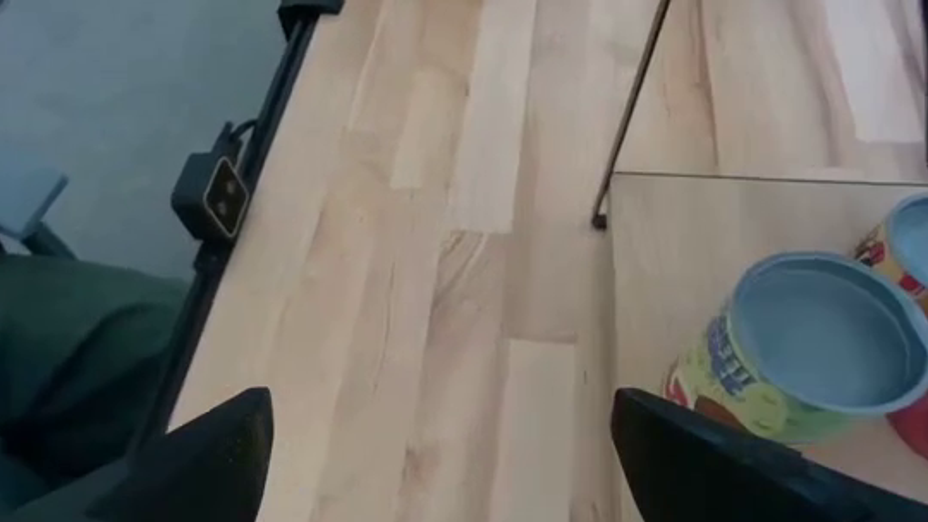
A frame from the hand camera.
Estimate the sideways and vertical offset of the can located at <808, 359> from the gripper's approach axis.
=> Right: 13 centimetres, then down: 3 centimetres.
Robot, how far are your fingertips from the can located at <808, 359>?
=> 16 centimetres.
